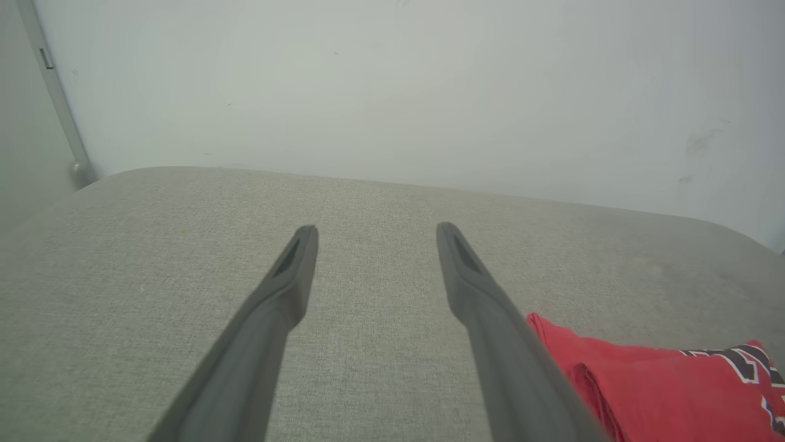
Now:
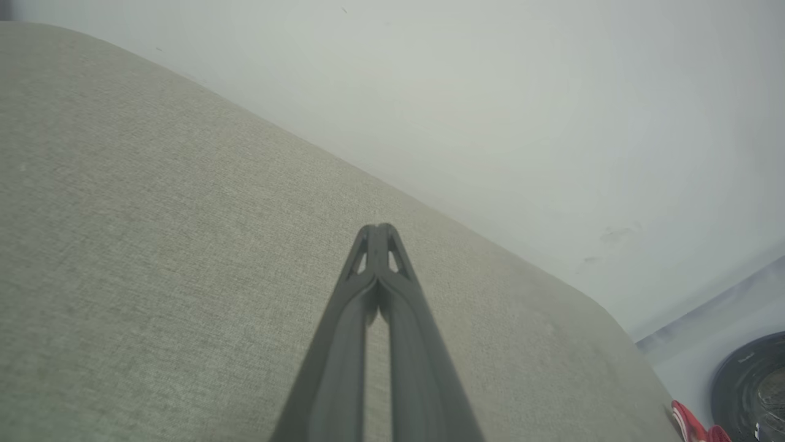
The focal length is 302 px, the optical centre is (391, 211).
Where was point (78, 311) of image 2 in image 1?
hidden
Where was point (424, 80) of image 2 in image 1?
[430, 77]
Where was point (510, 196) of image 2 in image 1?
[565, 148]
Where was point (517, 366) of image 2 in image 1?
[630, 321]
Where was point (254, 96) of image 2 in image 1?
[292, 158]
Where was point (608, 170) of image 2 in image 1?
[663, 78]
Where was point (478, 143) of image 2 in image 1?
[508, 111]
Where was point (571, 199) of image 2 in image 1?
[634, 124]
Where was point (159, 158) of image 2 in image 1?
[235, 243]
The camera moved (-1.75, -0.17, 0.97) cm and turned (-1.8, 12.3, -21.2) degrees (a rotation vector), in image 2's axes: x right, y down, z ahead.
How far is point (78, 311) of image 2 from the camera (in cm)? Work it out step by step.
Same point in image 1: hidden, so can't triangulate
Estimated depth ≈ 14.1 cm
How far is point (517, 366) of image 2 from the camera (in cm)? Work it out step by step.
Same point in image 1: (630, 321)
Lens distortion: too large to triangulate
Estimated depth ≈ 29.5 cm
